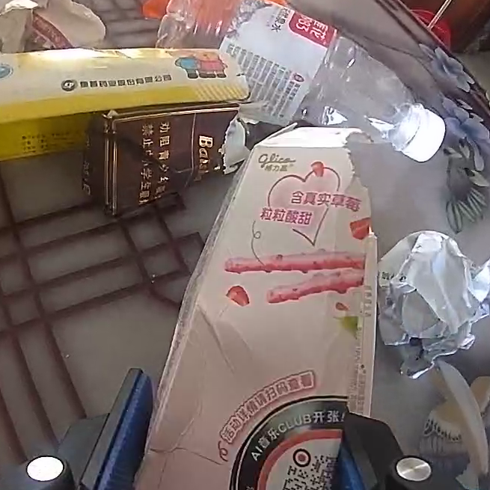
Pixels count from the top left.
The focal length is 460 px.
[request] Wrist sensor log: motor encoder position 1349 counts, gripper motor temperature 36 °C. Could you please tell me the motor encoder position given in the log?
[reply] 1349 counts
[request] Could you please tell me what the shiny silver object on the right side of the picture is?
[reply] A crumpled piece of foil
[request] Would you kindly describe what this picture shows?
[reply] A gripper is positioned over a pink snack box on a patterned surface scattered with other used packaging.
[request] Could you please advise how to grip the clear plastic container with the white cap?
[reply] Gently, to avoid crushing it
